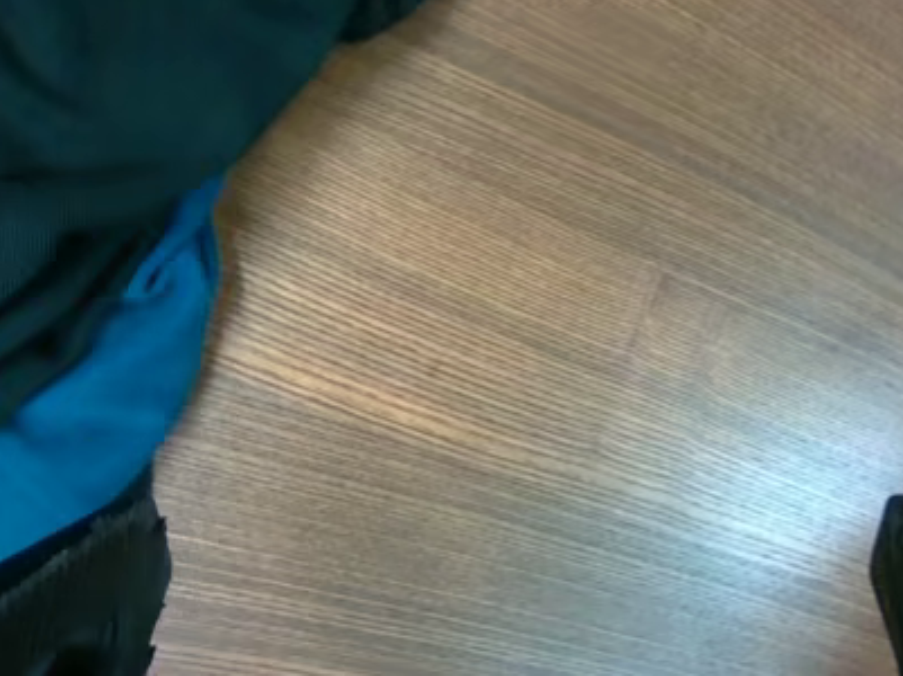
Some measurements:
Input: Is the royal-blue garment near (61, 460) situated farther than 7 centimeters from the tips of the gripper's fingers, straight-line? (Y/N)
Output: Y.
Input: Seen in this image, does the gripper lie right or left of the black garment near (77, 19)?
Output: Right.
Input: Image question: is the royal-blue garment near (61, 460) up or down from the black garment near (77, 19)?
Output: Down.
